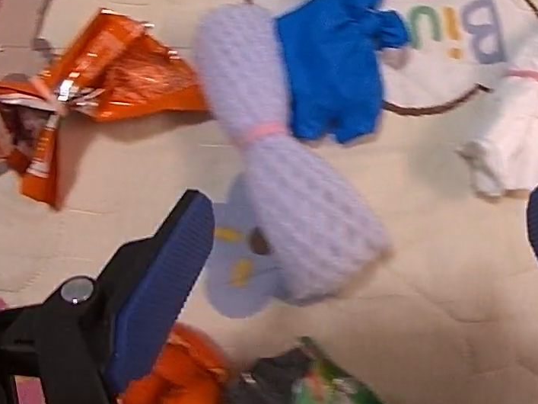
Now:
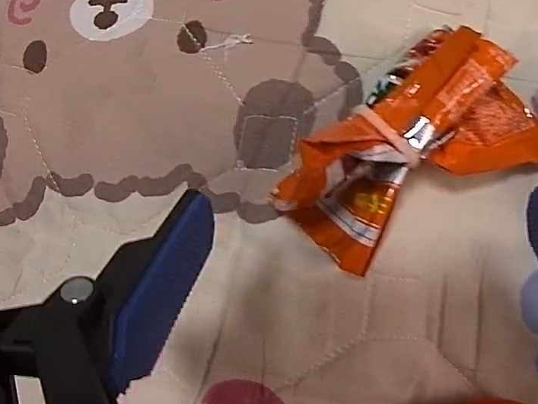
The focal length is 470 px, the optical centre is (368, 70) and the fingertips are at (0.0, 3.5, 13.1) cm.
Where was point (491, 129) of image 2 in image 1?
[148, 88]
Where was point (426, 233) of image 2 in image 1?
[101, 175]
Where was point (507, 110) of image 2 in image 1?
[166, 72]
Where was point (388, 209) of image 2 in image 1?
[52, 149]
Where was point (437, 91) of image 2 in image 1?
[76, 57]
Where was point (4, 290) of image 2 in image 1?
out of view
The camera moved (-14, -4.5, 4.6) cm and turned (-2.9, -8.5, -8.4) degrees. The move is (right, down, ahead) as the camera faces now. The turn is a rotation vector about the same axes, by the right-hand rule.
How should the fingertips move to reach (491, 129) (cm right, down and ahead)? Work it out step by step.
Same point in image 1: (148, 88)
Lens distortion: too large to triangulate
Depth ≈ 20.2 cm
Right of the camera ≈ 5.5 cm
Down from the camera ≈ 2.6 cm
From the fingertips = (right, down, depth) − fingertips = (5.5, 2.6, 20.2) − (0.0, 3.5, 13.1) = (5.5, -0.9, 7.1) cm
Between the fingers? no
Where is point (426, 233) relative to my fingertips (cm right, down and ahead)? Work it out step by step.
Same point in image 1: (101, 175)
Lens distortion: too large to triangulate
Depth ≈ 19.4 cm
Right of the camera ≈ 2.5 cm
Down from the camera ≈ 7.0 cm
From the fingertips = (right, down, depth) − fingertips = (2.5, 7.0, 19.4) − (0.0, 3.5, 13.1) = (2.5, 3.5, 6.3) cm
Between the fingers? no
